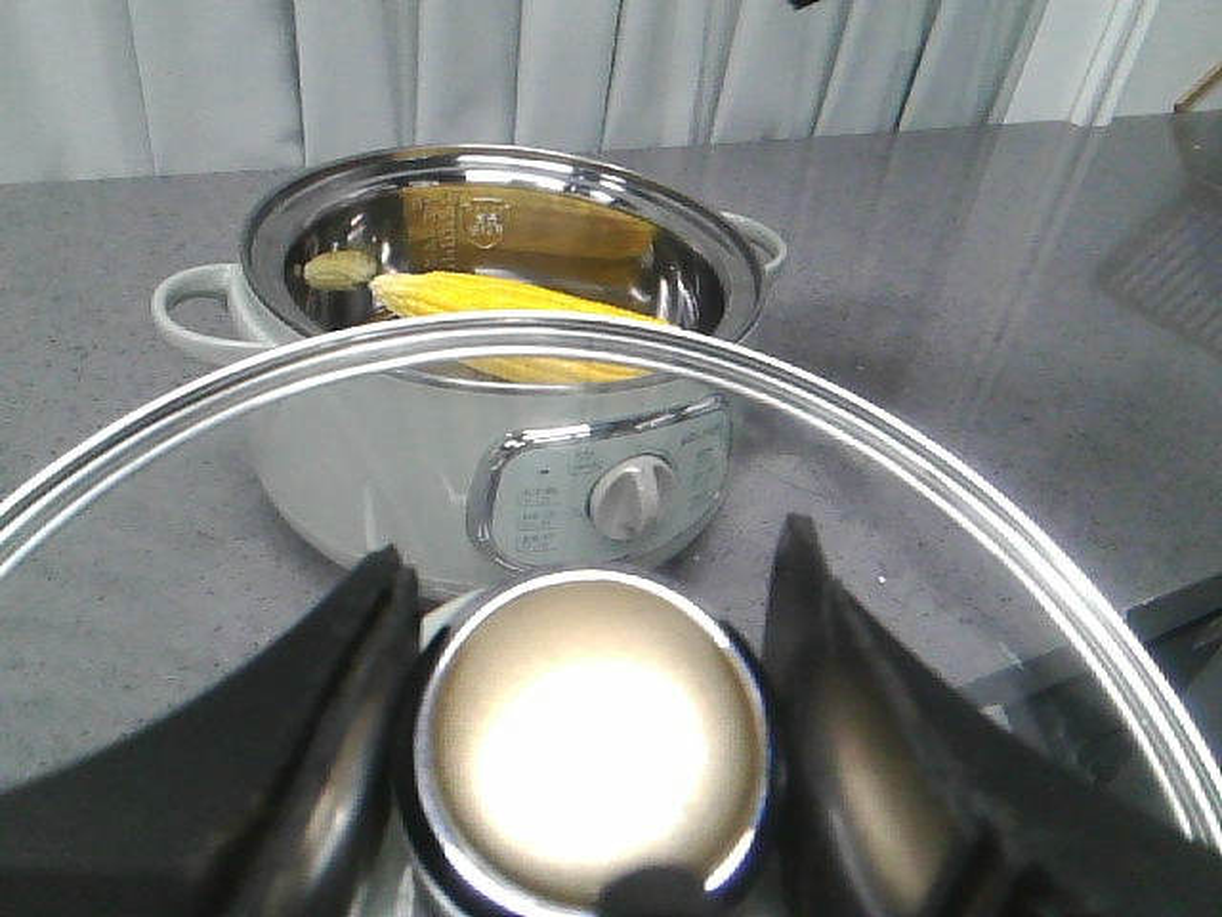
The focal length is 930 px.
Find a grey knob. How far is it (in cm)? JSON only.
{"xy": [631, 497], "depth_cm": 36.9}
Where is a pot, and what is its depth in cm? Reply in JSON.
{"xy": [531, 476], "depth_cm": 35.5}
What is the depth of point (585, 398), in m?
0.35
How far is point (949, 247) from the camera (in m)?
0.83
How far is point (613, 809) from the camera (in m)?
0.09
